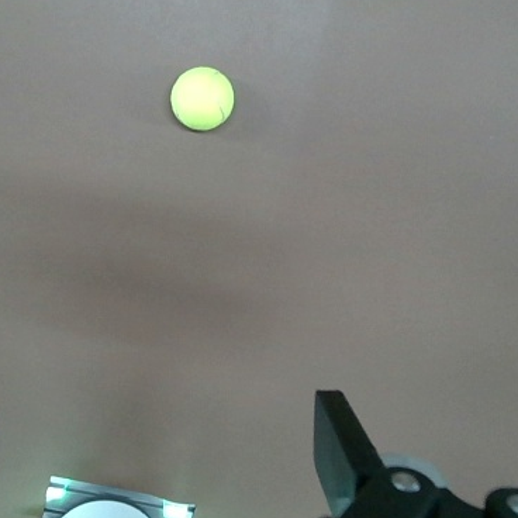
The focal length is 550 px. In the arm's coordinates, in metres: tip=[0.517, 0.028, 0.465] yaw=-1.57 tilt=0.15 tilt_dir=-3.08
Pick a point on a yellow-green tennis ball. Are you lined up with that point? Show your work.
Yellow-green tennis ball: at (203, 96)
Going straight down, the gripper lands at: (176, 149)
Gap right in the picture ~ 0.029 m
Gap up in the picture ~ 0.063 m
Picture right, in the arm's axes = (cos(yaw), sin(yaw)) = (cos(-1.57), sin(-1.57)) = (0.001, -1.000)
Picture up, in the arm's axes = (-sin(yaw), cos(yaw)) = (1.000, 0.001)
Move = gap right * picture right + gap up * picture up = 0.029 * (0.001, -1.000) + 0.063 * (1.000, 0.001) = (0.063, -0.029) m
Goal = tip + move = (0.517, 0.028) + (0.063, -0.029) = (0.580, -0.001) m
Length of the move = sqrt(0.063**2 + (-0.029)**2) = 0.069 m
Lined up (within 0.02 m)? 0.069 >= 0.02, so no
